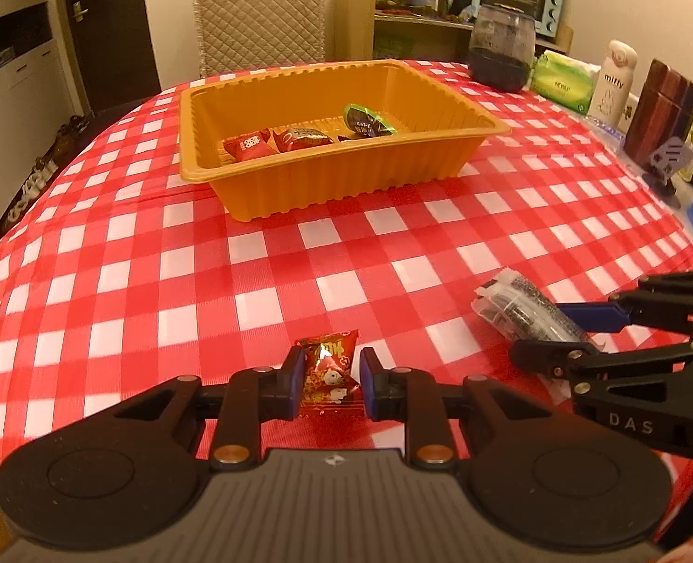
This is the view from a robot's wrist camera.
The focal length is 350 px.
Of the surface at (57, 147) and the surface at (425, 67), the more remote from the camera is the surface at (57, 147).
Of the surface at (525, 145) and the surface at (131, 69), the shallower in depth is the surface at (525, 145).
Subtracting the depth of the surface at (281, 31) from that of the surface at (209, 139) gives -597 mm.
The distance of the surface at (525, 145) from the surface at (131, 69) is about 3108 mm.
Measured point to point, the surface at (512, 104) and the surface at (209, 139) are 480 mm apart.
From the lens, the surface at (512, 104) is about 486 mm away.
